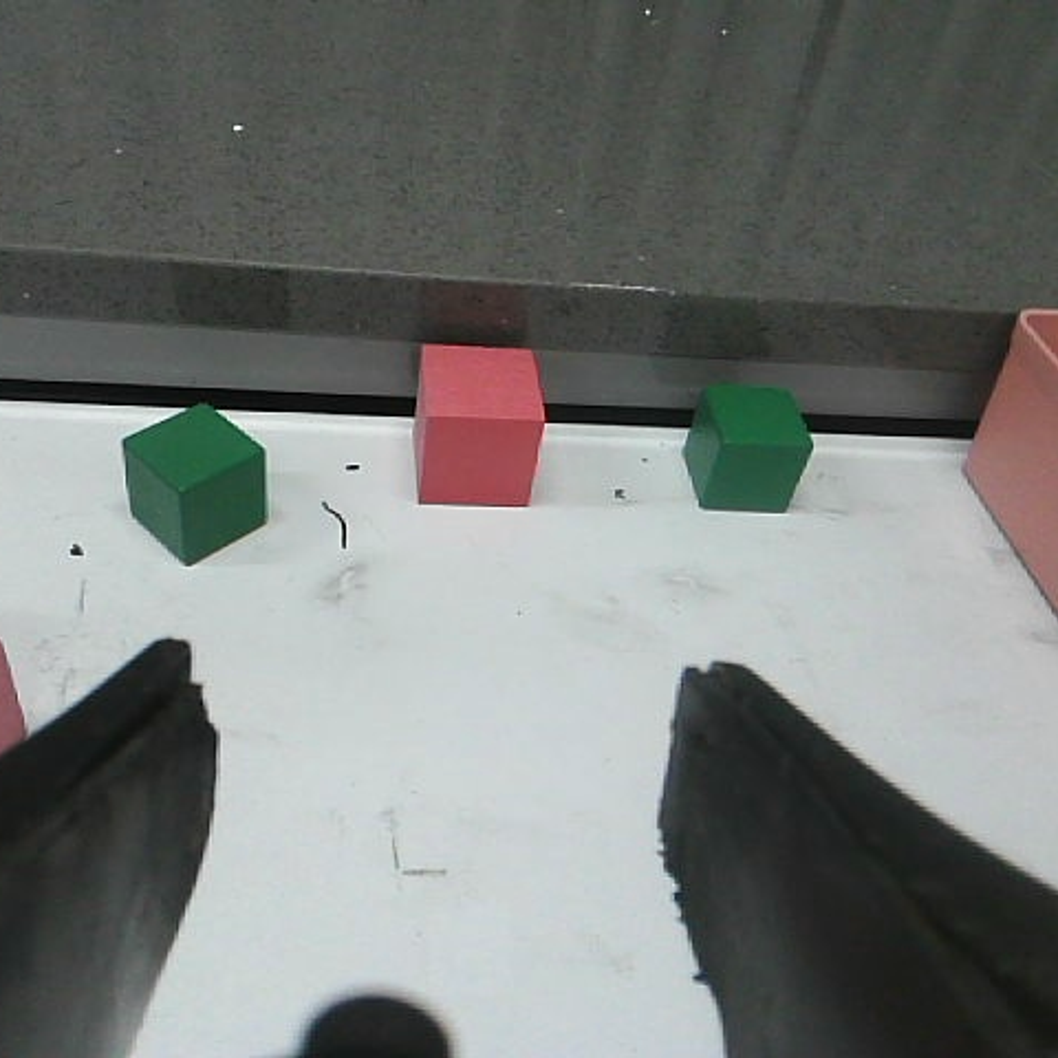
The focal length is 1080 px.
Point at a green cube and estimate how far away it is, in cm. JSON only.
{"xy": [192, 463], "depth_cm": 49.8}
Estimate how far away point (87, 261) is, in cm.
53.9
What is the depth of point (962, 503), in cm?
61.1
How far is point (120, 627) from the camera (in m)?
0.486
